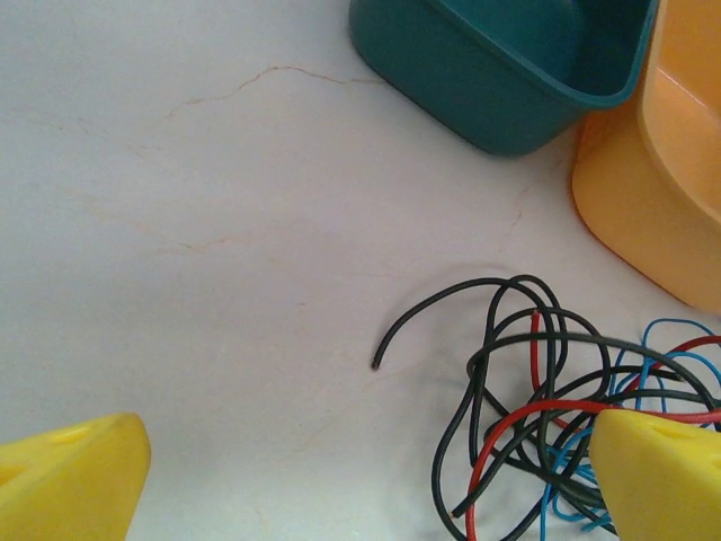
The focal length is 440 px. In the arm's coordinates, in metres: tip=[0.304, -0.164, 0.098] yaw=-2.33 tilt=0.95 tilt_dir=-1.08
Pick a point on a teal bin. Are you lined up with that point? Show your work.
Teal bin: pixel (507, 79)
Where the gripper would land, going straight down: (279, 452)
Offset right in the image ≈ 0.083 m
Offset up in the image ≈ 0.162 m
Image right, in the arm's axes = (cos(yaw), sin(yaw)) = (cos(-2.33), sin(-2.33)) = (-0.688, -0.725)
Image up, in the arm's axes = (-sin(yaw), cos(yaw)) = (0.725, -0.688)
Move = offset right × image right + offset up × image up = 0.083 × (-0.688, -0.725) + 0.162 × (0.725, -0.688) = (0.060, -0.172) m
Target = tip + move = (0.304, -0.164) + (0.060, -0.172) = (0.364, -0.336) m
Distance to move = √(0.060² + (-0.172)²) = 0.182 m
Lined up (within 0.02 m)? 0.182 ≥ 0.02, so no
